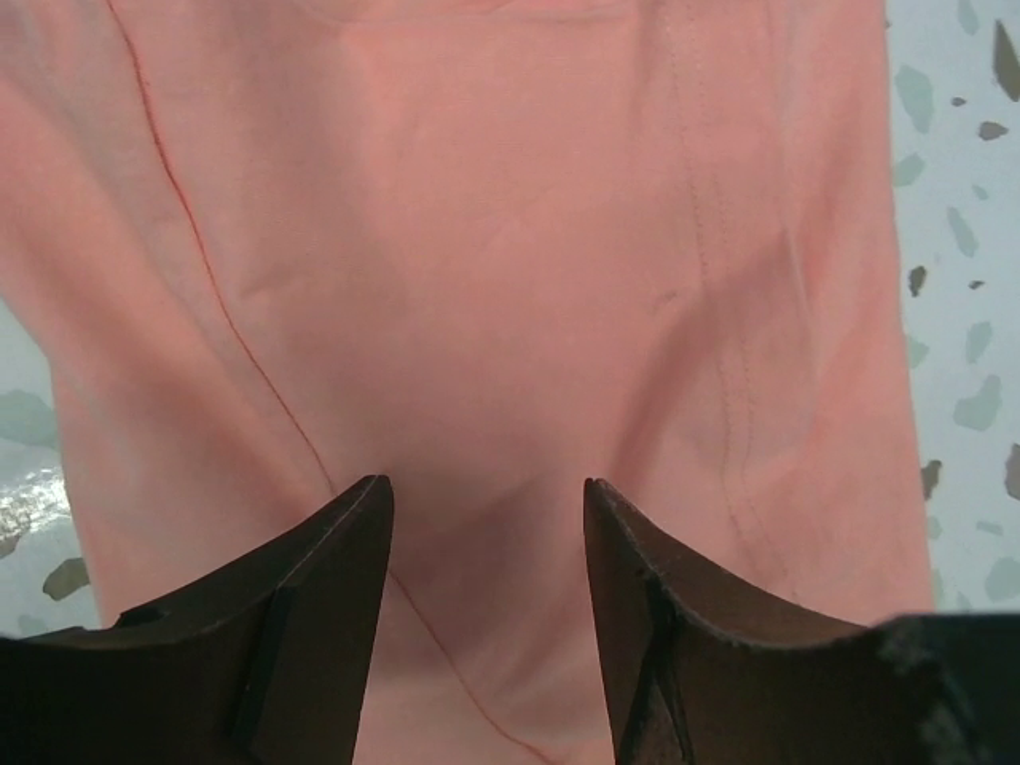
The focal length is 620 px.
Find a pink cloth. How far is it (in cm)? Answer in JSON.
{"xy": [494, 254], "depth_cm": 17.3}
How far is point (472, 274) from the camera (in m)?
0.171
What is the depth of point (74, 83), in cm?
14.4
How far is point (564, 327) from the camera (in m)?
0.178
